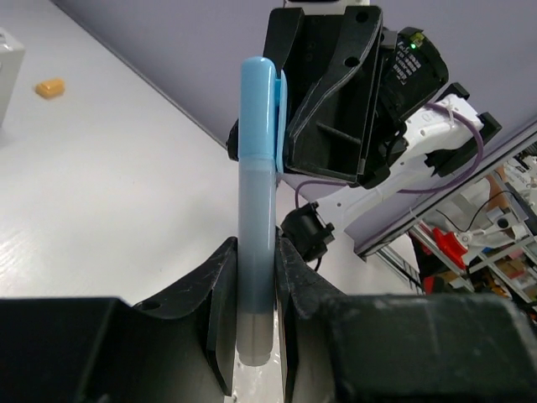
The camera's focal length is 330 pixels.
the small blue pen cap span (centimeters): 4
